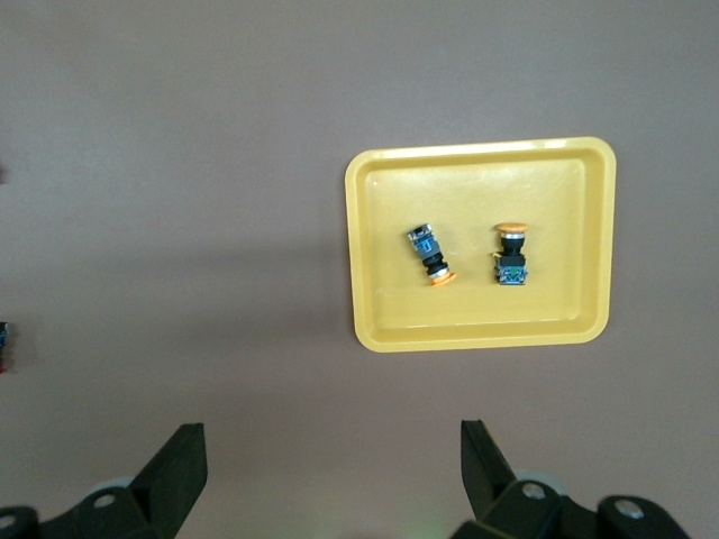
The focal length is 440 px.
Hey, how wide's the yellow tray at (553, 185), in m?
0.334 metres, roughly.
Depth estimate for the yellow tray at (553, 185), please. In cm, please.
Around 56.0 centimetres.
